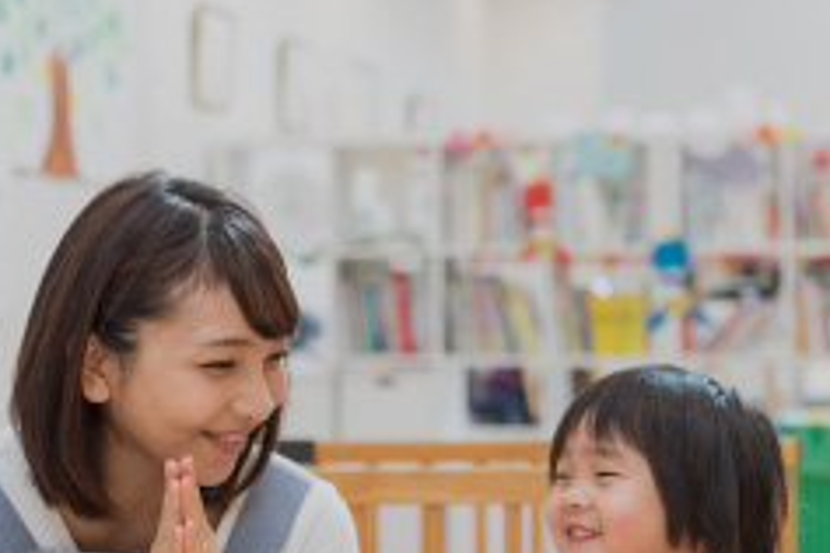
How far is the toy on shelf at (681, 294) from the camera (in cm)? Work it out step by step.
Edge pixels: (685, 238), (680, 349)
Actual size: about 36.2 cm
Apparent size = sqrt((685 - 680)^2 + (349 - 238)^2) = 111 px
Focal length: about 2240 px
Distance = focal length * actual size / apparent size = 2240 * 36.2 / 111 = 730.5 cm
